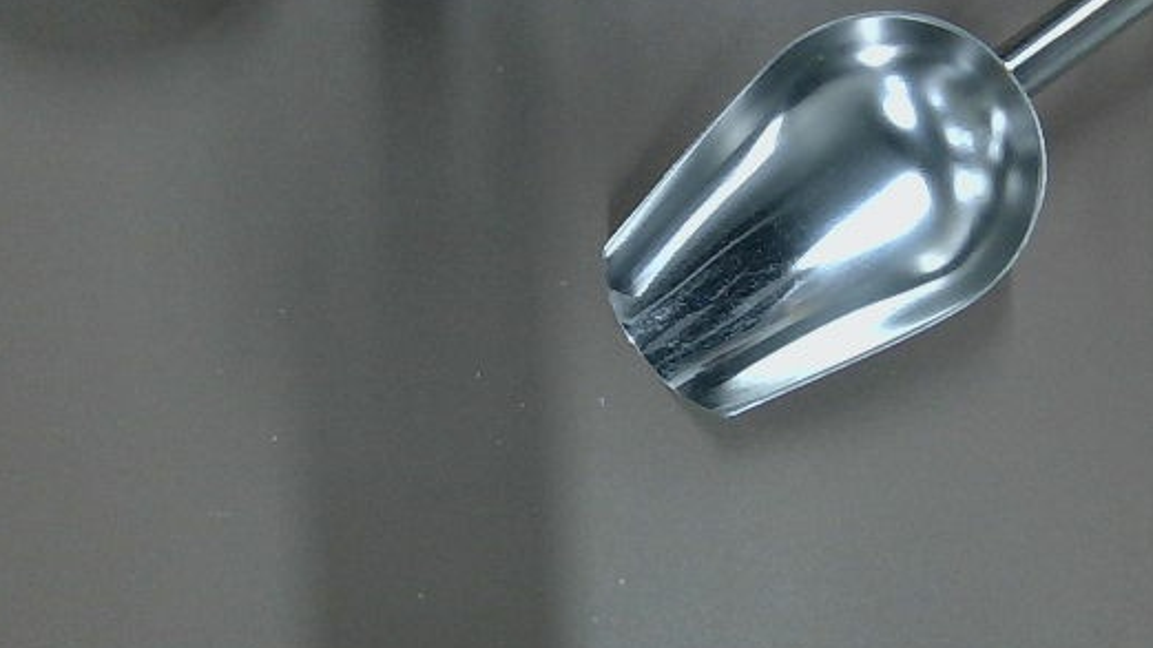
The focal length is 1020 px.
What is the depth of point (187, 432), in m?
0.356
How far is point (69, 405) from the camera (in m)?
0.356
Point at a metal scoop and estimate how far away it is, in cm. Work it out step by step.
Pixel: (828, 217)
Edge pixels: (907, 13), (1024, 246)
Span in the image = √((1024 - 907)² + (246 - 13)²) = 261 px
True span ≈ 8.0 cm
Depth = focal length × true span / span in the image = 1020 × 8.0 / 261 = 31.3 cm
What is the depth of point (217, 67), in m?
0.355
